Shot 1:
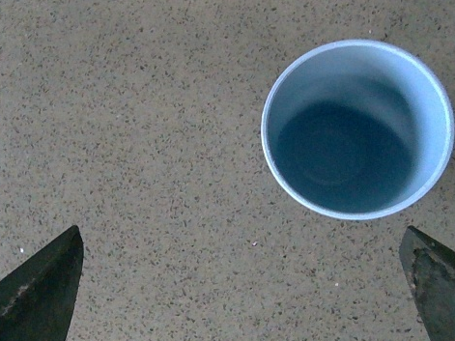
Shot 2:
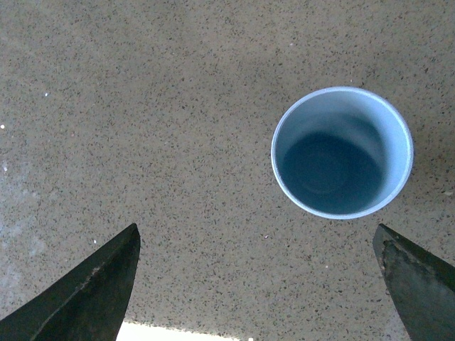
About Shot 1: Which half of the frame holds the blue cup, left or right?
right
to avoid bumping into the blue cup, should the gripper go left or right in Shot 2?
left
